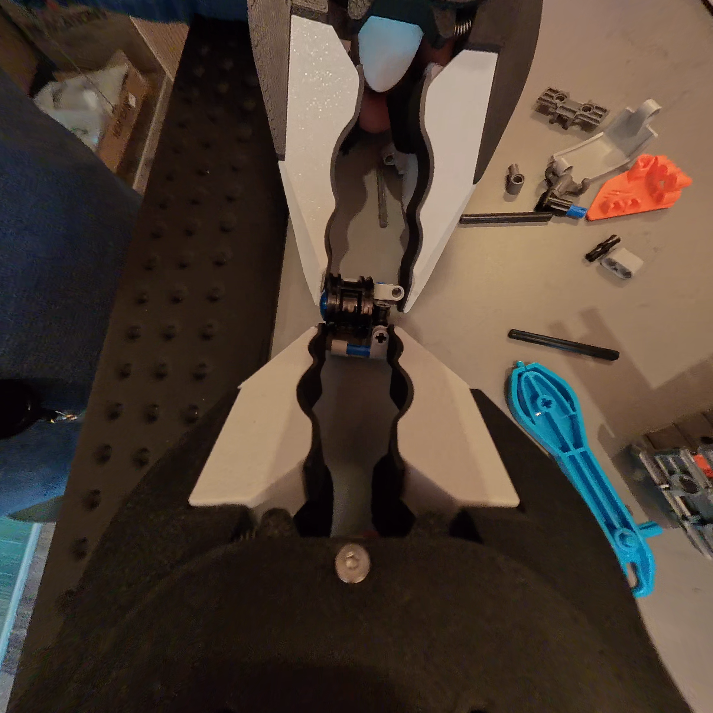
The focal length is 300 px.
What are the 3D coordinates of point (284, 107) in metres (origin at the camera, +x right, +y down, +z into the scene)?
(-0.026, -0.090, 0.108)

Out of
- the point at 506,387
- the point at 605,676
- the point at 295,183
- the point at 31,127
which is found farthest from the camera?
the point at 31,127

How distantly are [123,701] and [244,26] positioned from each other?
13.43 inches

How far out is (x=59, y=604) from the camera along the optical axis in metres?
0.14

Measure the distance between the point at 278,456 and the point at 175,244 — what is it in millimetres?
166

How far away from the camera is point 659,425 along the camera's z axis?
132 millimetres

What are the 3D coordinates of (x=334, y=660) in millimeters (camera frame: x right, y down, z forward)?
(-3, 40, 40)

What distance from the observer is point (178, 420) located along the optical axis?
0.15 m

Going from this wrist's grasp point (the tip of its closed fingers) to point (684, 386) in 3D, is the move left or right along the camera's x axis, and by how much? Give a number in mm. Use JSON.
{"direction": "right", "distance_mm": 146}

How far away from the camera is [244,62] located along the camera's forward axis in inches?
8.22

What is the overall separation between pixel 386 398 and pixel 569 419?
0.08 m

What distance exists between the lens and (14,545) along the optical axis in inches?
53.52

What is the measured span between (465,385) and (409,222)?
0.09 m

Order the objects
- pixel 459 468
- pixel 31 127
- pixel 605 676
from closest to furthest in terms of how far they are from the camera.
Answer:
pixel 605 676 < pixel 459 468 < pixel 31 127

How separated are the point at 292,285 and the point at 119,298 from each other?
0.333 ft

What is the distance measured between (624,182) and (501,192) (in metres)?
0.06

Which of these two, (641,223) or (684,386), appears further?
(641,223)

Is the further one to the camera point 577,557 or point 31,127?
point 31,127

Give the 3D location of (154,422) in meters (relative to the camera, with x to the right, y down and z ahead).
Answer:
(-0.102, 0.033, 0.151)

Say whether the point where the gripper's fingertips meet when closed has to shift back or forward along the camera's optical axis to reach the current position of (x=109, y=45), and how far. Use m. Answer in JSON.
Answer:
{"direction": "forward", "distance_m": 1.684}

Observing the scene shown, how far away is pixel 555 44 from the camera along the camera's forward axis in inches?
7.58

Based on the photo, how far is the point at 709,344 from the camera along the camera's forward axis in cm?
13.6

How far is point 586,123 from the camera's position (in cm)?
17.5

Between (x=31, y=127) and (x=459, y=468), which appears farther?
(x=31, y=127)

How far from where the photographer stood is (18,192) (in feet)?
0.50

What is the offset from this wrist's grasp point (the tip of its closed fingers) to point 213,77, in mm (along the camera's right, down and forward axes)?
(-101, -182, 58)

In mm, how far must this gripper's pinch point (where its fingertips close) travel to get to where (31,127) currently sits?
217
